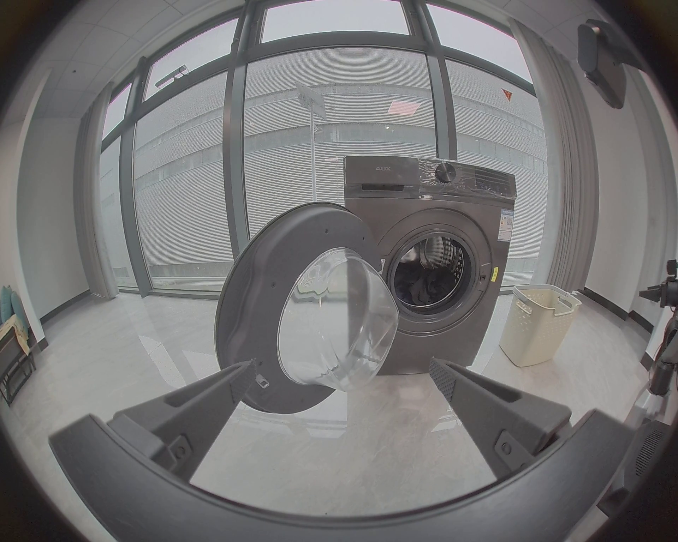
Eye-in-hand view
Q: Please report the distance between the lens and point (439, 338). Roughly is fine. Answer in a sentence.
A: Looking through the camera, point (439, 338) is about 63 centimetres away.
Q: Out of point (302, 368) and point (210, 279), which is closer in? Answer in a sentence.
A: In the comparison between point (302, 368) and point (210, 279), the closer to the camera is point (302, 368).
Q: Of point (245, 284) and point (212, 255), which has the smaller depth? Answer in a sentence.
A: Comparing point (245, 284) with point (212, 255), the nearer to the camera is point (245, 284).
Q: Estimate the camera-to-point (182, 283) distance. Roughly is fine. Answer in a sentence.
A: Point (182, 283) lies at roughly 149 centimetres from the camera.
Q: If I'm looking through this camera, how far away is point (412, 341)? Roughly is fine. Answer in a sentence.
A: From the viewpoint of this photo, point (412, 341) is 64 centimetres away.
